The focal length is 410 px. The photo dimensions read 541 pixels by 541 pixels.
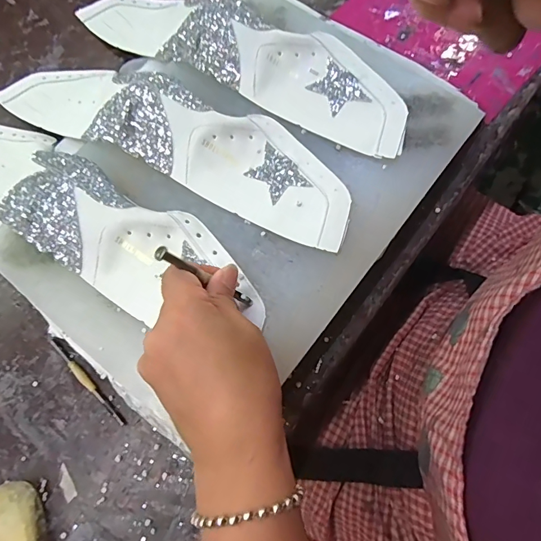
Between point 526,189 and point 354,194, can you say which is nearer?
point 354,194

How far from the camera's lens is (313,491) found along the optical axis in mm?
443

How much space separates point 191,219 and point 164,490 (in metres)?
0.216

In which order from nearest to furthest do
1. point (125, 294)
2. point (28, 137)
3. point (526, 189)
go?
1. point (125, 294)
2. point (28, 137)
3. point (526, 189)

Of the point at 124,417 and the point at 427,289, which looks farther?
the point at 427,289

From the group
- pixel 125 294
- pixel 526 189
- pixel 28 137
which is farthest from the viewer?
pixel 526 189

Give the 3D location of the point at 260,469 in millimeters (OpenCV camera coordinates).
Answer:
(-5, 100, 207)

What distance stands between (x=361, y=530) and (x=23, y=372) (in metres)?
0.368

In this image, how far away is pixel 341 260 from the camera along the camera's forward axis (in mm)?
325

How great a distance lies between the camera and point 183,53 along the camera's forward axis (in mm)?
378

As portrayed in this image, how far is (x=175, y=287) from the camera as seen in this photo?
0.244 meters

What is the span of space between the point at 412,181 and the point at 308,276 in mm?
120

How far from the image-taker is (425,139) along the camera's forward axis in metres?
0.350

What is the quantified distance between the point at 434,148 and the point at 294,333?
0.201 metres

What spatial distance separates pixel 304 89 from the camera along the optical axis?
36.6 cm

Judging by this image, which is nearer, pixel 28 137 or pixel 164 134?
pixel 164 134

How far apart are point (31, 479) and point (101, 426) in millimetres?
65

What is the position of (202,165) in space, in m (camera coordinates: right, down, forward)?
(-0.057, -0.089, 0.343)

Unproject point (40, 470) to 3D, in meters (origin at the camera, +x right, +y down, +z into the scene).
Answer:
(-0.185, 0.161, 0.339)

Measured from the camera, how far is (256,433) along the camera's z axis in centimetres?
21.3

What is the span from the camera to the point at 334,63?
365mm

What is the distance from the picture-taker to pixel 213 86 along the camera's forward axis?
1.241 ft

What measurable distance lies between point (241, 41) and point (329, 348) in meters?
0.285
